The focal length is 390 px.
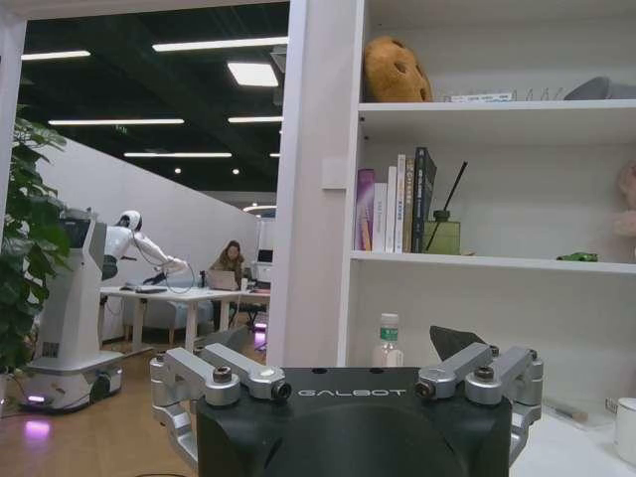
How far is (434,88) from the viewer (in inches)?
42.90

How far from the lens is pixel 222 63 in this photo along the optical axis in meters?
5.432

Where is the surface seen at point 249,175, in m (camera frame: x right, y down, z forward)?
(-1.194, -1.179, 6.792)

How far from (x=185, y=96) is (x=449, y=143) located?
5.573 m

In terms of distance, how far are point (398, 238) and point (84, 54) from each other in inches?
216.89

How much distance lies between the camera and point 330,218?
44.76 inches

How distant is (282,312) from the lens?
1134mm

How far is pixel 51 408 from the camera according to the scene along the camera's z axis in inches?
94.64

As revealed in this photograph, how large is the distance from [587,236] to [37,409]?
303.5 cm

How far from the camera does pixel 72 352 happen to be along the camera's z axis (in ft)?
8.121

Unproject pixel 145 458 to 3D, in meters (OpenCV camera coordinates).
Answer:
(-0.879, 1.100, 1.962)

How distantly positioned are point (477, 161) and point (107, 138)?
6.662m

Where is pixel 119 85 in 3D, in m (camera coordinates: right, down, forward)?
(-3.016, -2.385, 5.867)

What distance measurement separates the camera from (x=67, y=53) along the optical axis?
478.2cm

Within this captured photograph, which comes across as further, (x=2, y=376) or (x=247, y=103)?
(x=247, y=103)

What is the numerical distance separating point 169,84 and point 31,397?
4.372m

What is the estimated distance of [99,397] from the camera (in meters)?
2.658

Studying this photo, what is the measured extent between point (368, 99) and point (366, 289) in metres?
0.506

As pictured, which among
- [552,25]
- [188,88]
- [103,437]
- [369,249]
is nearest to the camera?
[369,249]

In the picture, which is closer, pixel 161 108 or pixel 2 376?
pixel 2 376

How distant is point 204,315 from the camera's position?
4804 mm

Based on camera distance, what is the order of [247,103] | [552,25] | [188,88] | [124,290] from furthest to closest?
[247,103] > [188,88] > [124,290] > [552,25]
